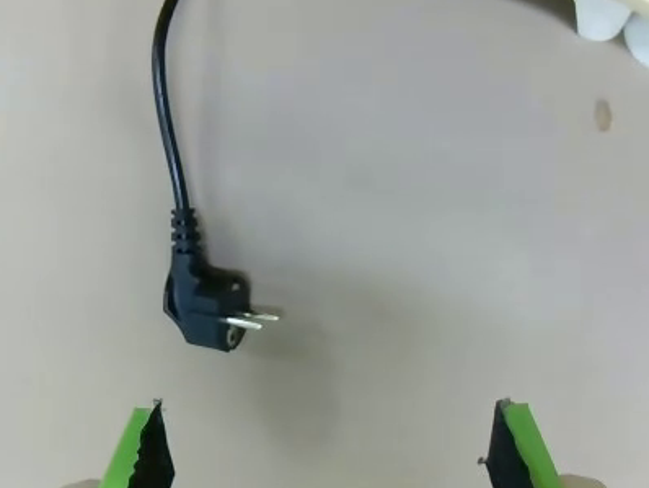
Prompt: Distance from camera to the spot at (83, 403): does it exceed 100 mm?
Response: yes

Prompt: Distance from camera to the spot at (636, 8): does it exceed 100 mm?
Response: yes

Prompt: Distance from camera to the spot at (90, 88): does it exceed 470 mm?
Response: no

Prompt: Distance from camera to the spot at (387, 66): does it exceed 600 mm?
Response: no

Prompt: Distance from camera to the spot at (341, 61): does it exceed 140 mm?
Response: yes

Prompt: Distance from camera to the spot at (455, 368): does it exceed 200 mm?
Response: yes

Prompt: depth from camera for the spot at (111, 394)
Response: 298 mm

